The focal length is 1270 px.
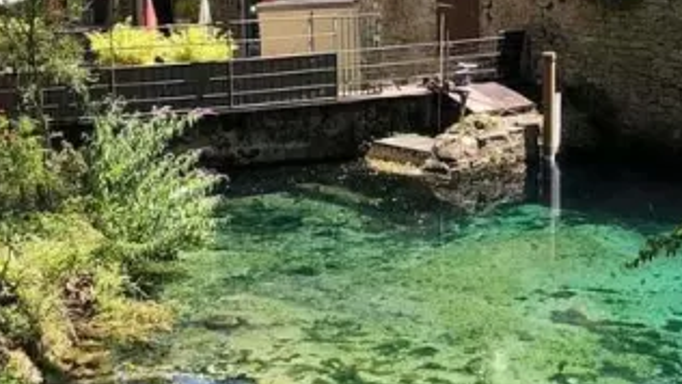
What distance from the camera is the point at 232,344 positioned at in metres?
13.6

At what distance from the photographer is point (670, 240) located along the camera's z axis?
7371mm

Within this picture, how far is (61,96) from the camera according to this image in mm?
19710

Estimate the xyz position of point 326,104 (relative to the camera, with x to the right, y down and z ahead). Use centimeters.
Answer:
(-25, -155, 2244)

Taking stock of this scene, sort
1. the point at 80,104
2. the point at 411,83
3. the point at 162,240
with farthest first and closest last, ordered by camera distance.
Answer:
the point at 411,83 → the point at 80,104 → the point at 162,240

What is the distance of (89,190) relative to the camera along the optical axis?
609 inches

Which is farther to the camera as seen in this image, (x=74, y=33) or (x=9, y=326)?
(x=74, y=33)

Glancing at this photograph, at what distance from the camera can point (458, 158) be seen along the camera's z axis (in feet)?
70.9

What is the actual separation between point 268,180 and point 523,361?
29.8 ft

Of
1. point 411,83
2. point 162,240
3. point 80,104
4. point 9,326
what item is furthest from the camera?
point 411,83

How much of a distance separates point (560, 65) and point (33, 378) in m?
14.9

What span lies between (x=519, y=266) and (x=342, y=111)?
650cm

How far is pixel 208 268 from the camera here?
16.5 meters

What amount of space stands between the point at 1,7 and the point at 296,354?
696cm

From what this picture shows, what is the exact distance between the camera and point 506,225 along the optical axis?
63.2ft

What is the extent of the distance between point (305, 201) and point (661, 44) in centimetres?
706

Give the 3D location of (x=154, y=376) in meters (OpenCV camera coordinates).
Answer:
(-1.84, 1.82, 12.53)

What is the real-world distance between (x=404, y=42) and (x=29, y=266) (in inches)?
594

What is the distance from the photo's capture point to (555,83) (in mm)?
23546

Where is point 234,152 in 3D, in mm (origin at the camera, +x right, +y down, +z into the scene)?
(-1852, -693, 21892)

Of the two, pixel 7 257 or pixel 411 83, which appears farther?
pixel 411 83

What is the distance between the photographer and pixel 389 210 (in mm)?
19969
